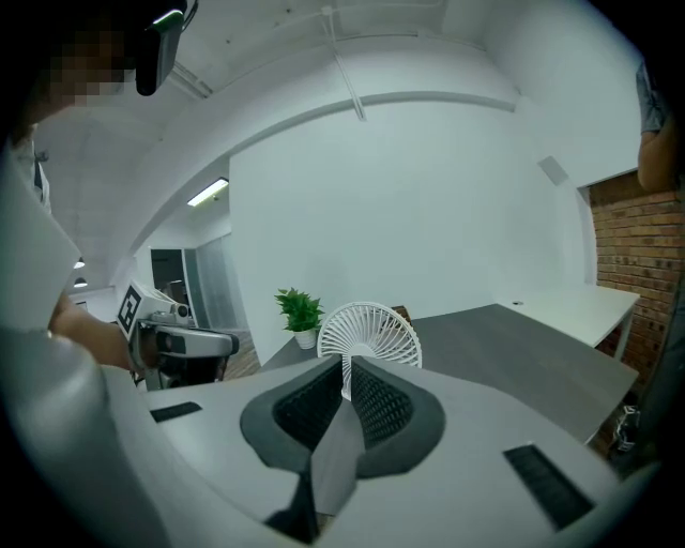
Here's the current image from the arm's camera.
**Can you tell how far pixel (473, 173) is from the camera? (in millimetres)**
Approximately 685 millimetres

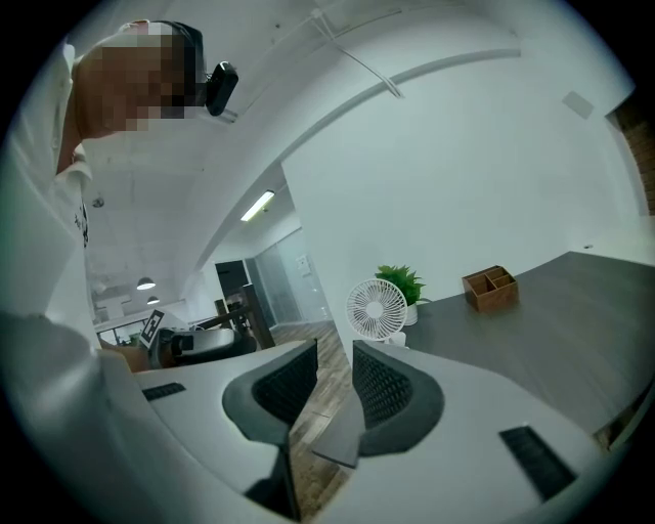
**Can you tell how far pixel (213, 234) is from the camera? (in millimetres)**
Approximately 1874 millimetres

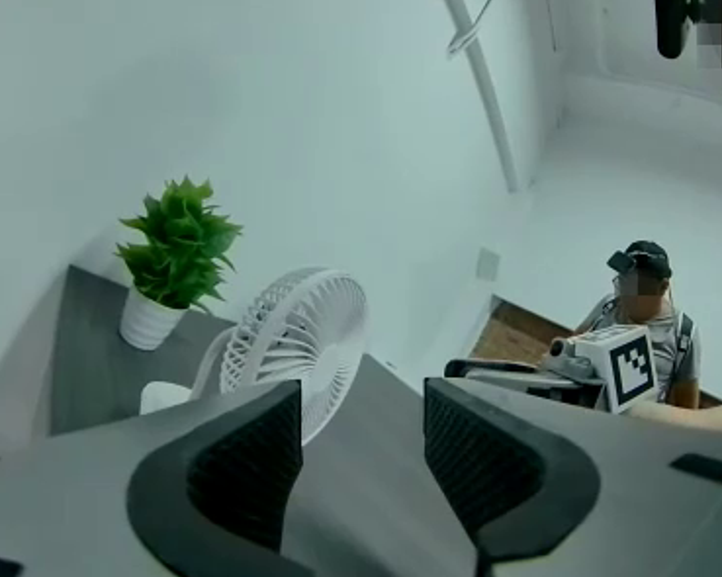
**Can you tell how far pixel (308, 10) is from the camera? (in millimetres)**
Approximately 526 millimetres

